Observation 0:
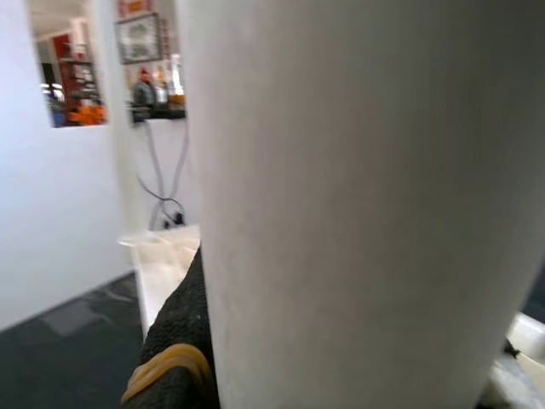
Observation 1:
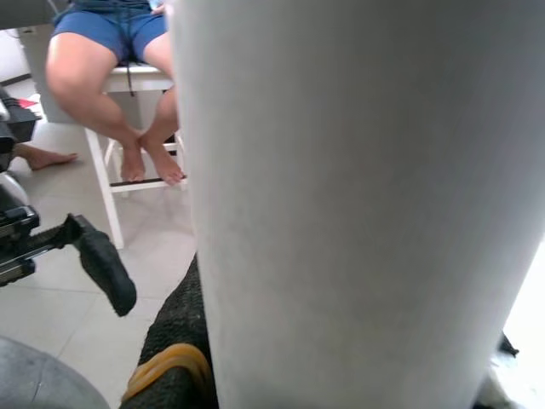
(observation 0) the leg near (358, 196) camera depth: 46 millimetres.
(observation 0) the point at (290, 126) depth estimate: 45 millimetres.
